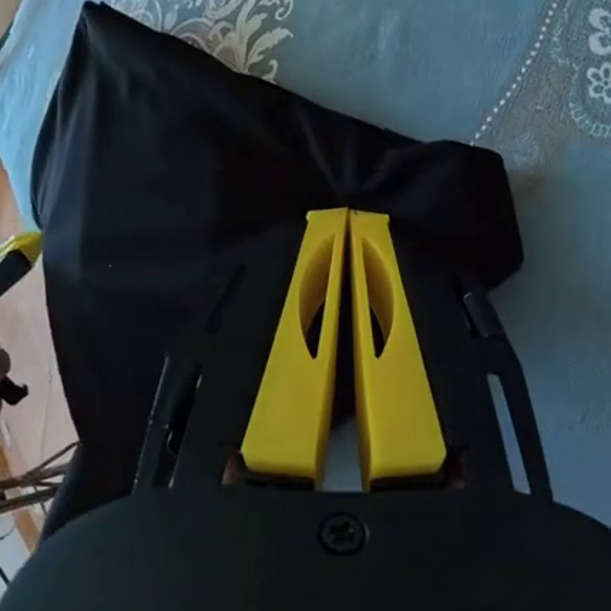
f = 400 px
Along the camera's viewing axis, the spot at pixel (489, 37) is 7.4 inches out.
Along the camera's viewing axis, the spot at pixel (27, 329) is 102.7 inches out.
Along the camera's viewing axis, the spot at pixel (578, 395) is 7.4 inches out.
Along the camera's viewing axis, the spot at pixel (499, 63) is 7.4 inches out.
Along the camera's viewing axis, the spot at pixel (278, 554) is 2.0 inches out.
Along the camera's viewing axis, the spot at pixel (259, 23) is 11.1 inches out.
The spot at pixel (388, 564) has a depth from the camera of 1.9 inches.
